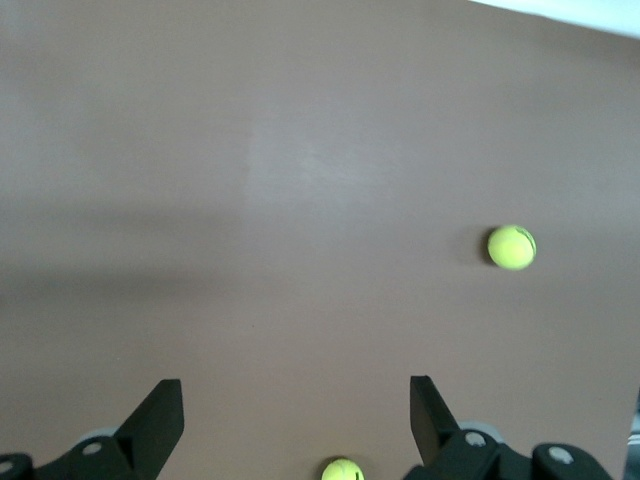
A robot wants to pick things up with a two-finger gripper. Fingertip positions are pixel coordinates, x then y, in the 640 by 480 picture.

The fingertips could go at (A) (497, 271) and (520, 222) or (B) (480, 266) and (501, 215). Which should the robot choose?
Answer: A

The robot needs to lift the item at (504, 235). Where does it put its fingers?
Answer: [[501, 272], [515, 220]]

